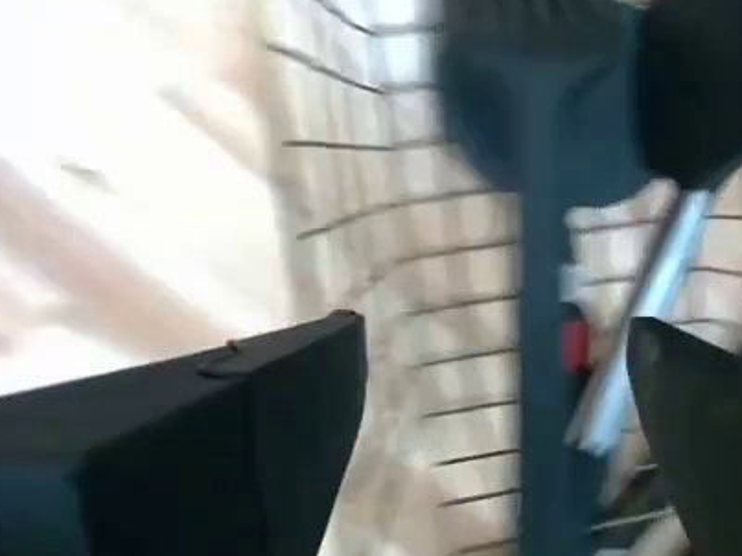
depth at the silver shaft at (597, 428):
19.6cm.
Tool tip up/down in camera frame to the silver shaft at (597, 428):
Down.
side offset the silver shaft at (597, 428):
3.9cm right.
